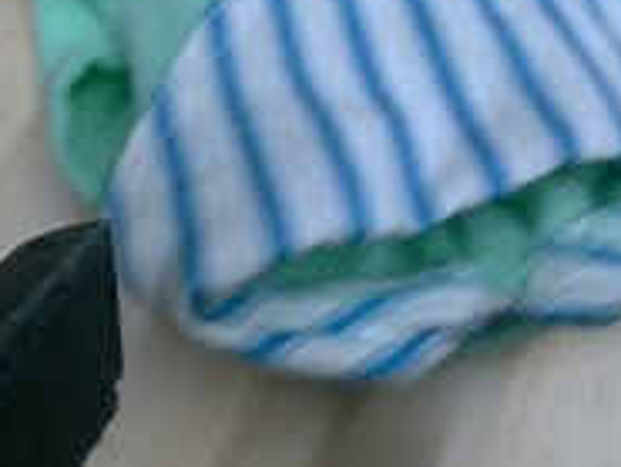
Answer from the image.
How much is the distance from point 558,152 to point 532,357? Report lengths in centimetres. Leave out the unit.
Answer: 4.7
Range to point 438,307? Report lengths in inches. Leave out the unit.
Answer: 5.3
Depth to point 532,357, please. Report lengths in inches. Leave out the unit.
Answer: 6.1
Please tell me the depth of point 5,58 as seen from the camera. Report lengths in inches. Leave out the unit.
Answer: 6.7
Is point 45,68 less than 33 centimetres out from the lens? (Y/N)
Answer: Y
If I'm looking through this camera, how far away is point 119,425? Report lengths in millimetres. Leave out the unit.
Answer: 145
